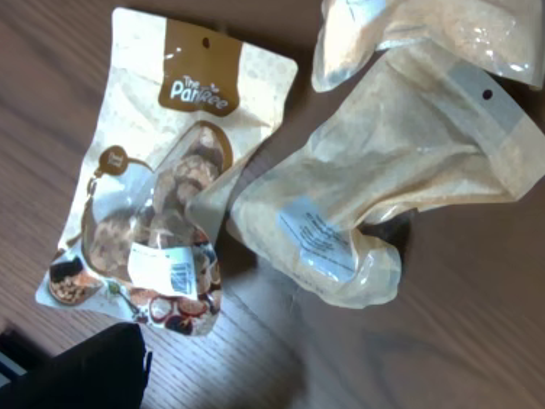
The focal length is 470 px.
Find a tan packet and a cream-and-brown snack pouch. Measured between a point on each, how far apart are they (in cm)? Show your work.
Tan packet: at (428, 142), depth ≈ 33.3 cm
Cream-and-brown snack pouch: at (192, 109), depth ≈ 35.6 cm
Difference in the image plane ≈ 17.6 cm
Depth difference = 35.6 − 33.3 = 2.3 cm
Total distance = √(difference in the image plane² + depth difference²) = √(17.6² + 2.3²) = 17.7 cm
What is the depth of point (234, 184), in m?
0.367
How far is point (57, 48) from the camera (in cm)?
36.4
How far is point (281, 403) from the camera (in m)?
0.378
